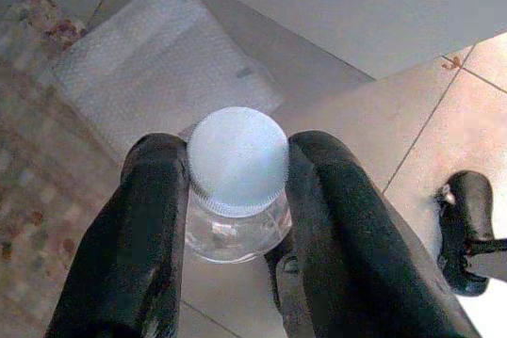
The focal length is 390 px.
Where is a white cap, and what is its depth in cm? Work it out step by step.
Location: (237, 147)
Endpoints: (237, 107), (237, 217)
Apparent size = 217 - 107 = 110 px
Actual size ≈ 2.8 cm
Distance = focal length × actual size / apparent size = 390 × 2.8 / 110 = 9.9 cm
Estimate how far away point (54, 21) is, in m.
0.675
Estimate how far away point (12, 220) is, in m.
0.683
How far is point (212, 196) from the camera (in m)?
0.093
